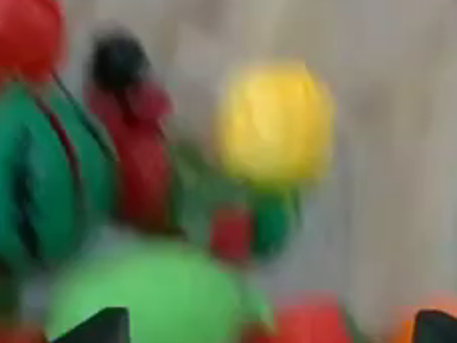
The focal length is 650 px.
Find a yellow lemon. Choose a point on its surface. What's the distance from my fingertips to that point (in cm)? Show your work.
Where the fingertips would meet: at (275, 336), depth: about 11.0 cm
Yellow lemon: at (278, 106), depth: about 25.6 cm
Forward = object depth - fingertip depth = 25.6 - 11.0 = 14.6 cm
Right of the fingertips: about 1.5 cm
Down from the fingertips: about -6.5 cm
Straight-line distance = sqrt(forward^2 + right^2 + down^2) = sqrt(14.6^2 + 1.5^2 + (-6.5)^2) = 16.1 cm
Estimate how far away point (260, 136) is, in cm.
25.3
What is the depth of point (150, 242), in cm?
23.5
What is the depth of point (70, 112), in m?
0.212
